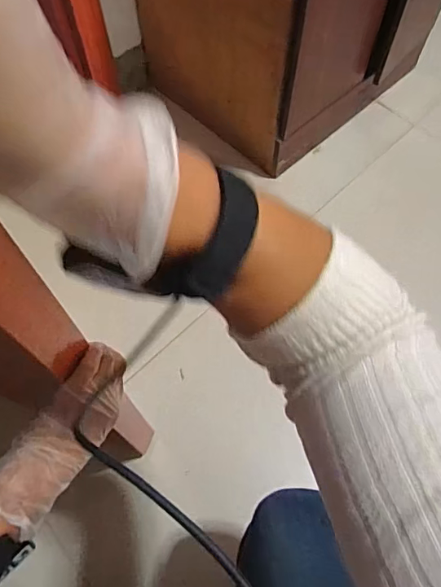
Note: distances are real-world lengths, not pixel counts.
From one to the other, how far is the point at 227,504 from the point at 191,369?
0.791ft

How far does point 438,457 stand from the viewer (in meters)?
0.212

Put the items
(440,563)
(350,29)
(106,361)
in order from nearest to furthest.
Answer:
1. (440,563)
2. (106,361)
3. (350,29)

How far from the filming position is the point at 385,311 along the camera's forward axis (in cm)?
26.1

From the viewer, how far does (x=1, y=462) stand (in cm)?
39.8

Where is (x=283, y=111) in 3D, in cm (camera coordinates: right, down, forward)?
(13.3, -38.4, 93.8)

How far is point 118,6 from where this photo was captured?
1.051 m

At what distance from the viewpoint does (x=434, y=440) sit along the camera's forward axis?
216 millimetres

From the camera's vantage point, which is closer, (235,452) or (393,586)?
(393,586)

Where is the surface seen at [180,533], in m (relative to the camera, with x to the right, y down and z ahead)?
(-0.065, 0.393, 0.807)

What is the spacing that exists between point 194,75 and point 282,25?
1.177ft

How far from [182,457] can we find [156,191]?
2.470 feet

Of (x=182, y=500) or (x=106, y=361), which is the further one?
(x=182, y=500)

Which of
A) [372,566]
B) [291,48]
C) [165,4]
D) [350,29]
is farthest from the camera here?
[165,4]

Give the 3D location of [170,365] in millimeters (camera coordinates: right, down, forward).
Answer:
(-96, 136, 926)

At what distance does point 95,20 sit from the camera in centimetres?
98.6

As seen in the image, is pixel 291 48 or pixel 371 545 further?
pixel 291 48

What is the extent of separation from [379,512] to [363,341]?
8.4 centimetres

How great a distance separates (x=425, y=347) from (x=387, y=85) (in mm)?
1236

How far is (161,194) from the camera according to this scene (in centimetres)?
18.4

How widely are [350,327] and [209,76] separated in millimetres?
958

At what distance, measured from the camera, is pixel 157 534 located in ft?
2.624

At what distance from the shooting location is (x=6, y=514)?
365 millimetres
